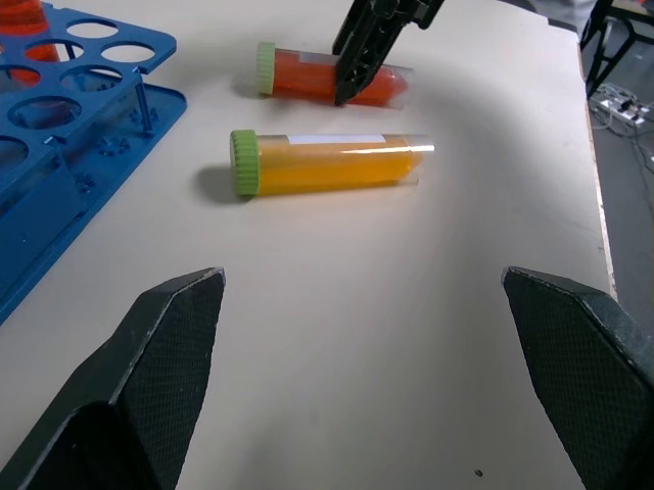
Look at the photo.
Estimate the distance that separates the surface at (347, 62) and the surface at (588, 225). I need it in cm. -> 18.5
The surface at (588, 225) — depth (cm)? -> 24.8
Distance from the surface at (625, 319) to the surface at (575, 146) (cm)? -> 29.7
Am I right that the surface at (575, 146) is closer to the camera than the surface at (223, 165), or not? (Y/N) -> N
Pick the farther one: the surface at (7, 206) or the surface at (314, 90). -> surface at (314, 90)
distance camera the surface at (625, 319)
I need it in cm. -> 6.7
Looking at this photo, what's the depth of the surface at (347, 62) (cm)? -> 26.7
